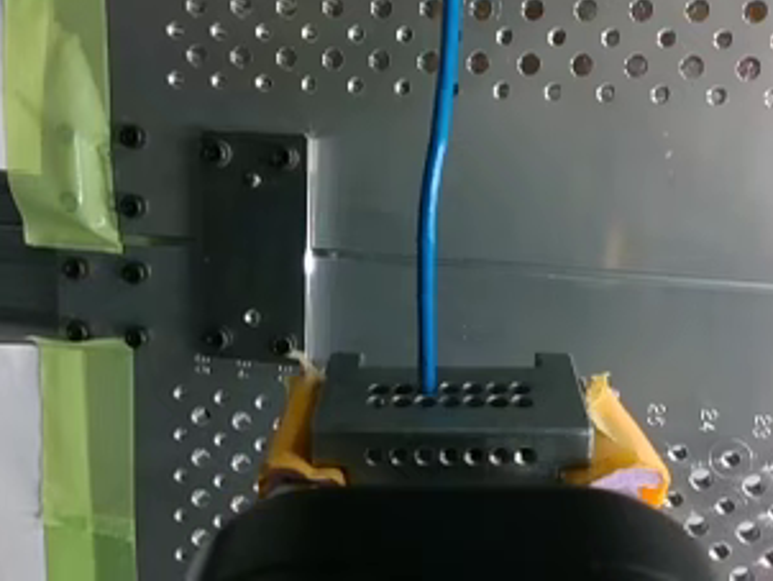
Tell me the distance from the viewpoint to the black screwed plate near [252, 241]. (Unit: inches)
13.0
